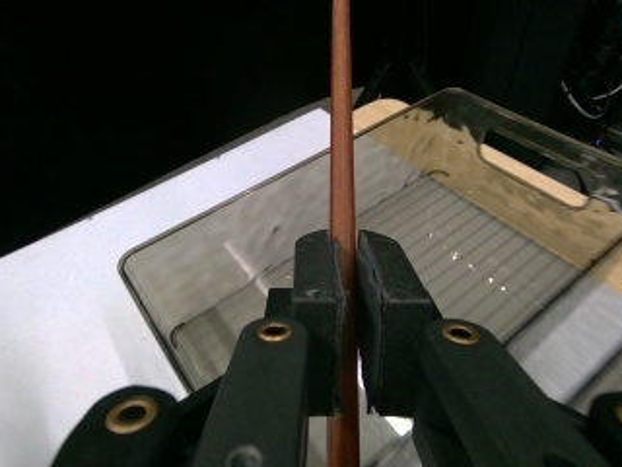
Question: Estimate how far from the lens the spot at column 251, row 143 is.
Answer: 0.414 metres.

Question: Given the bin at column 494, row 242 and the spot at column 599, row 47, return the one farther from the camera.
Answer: The spot at column 599, row 47.

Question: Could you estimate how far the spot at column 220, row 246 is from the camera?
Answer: 0.260 metres.

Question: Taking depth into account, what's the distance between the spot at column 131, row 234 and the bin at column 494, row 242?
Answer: 0.278 metres.

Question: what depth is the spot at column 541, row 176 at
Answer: 0.316 metres.

